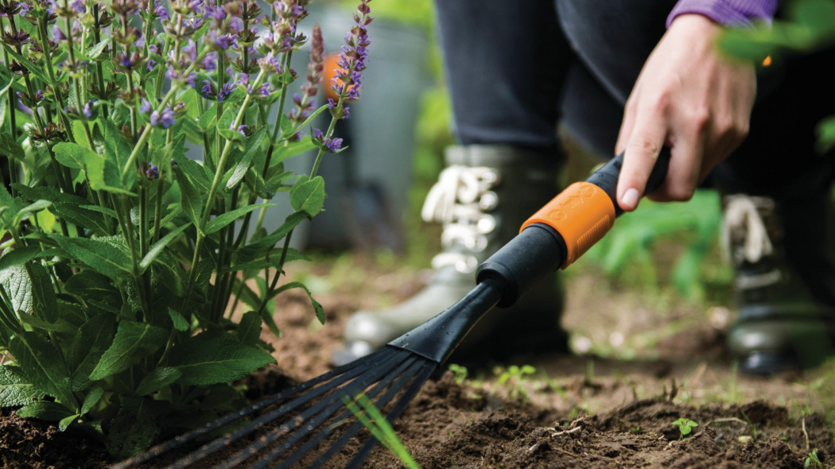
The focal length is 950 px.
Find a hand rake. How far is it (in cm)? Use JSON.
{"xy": [407, 354], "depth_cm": 56.4}
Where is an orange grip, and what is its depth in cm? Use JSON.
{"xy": [577, 217], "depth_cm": 62.8}
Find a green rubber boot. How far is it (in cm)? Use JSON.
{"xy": [467, 242], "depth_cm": 90.3}
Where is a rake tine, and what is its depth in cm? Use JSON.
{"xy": [235, 416], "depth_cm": 52.3}
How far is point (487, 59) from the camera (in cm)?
92.2
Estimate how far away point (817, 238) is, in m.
0.958
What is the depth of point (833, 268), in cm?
96.2
